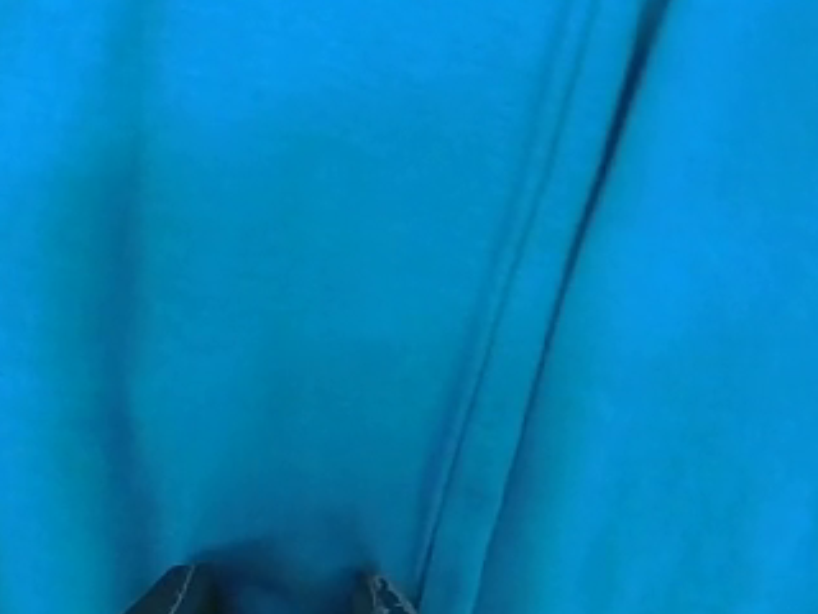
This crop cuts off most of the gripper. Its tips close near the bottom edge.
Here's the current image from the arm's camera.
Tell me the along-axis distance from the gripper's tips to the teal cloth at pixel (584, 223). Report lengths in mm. 28 mm
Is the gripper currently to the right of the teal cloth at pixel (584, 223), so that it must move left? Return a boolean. false
